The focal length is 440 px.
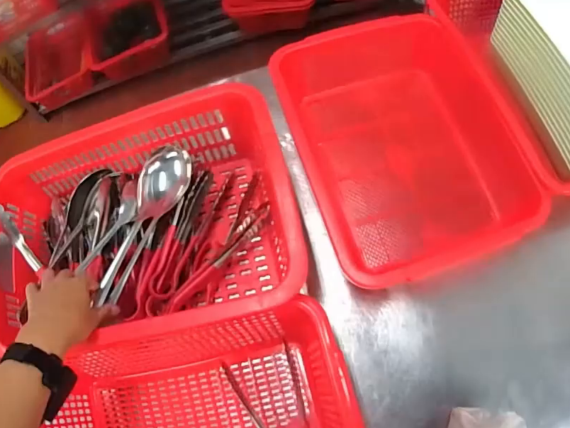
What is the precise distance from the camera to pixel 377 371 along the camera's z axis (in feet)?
1.888

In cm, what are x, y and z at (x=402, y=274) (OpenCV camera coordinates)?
(14.3, 7.4, 51.7)

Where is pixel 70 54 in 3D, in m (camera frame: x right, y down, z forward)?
(-1.099, -0.819, 1.935)

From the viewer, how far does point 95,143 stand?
602mm

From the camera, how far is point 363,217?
0.658 meters

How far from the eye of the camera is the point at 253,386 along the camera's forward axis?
586mm

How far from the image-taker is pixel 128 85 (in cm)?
185.6

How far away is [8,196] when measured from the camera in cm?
63.0

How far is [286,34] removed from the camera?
1925mm

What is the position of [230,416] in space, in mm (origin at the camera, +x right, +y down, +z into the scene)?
(-79, 289, 575)

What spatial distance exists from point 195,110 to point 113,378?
0.426 meters

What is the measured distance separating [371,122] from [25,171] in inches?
22.64

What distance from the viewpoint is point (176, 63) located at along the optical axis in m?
1.826

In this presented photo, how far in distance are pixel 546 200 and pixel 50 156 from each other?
2.396ft

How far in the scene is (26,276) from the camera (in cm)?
58.2
